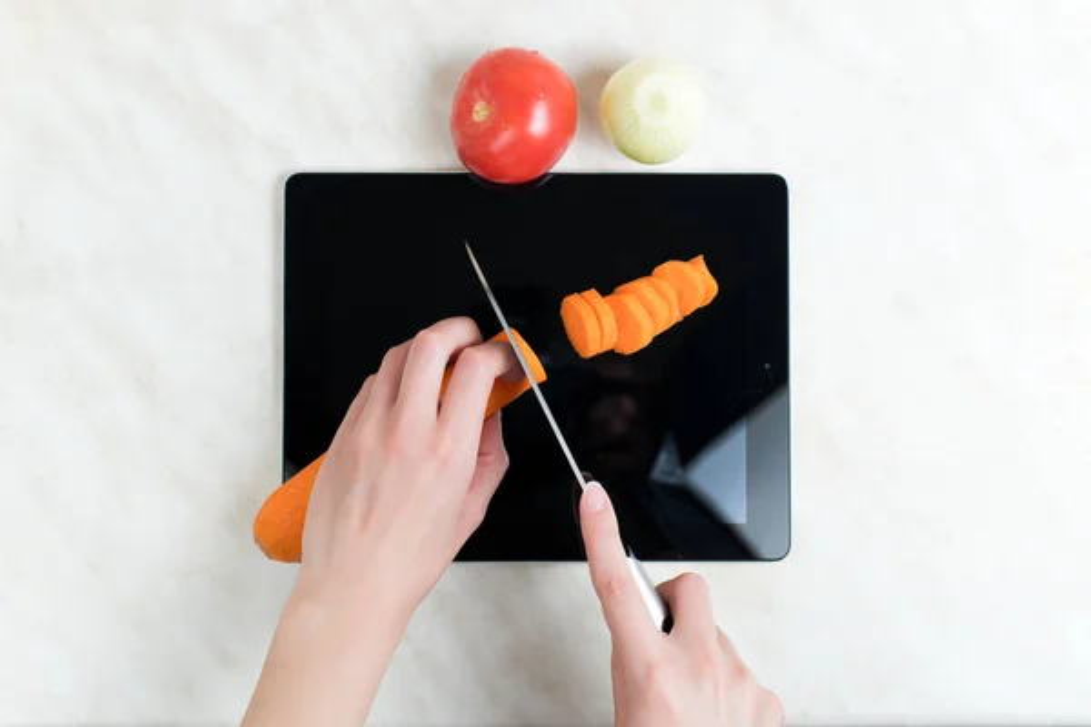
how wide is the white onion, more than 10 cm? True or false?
False.
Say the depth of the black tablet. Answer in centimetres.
About 62.9 cm.
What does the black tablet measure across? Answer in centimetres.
About 26.6 cm.
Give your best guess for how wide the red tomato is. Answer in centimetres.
About 5.7 cm.
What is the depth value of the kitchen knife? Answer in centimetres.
About 56.4 cm.
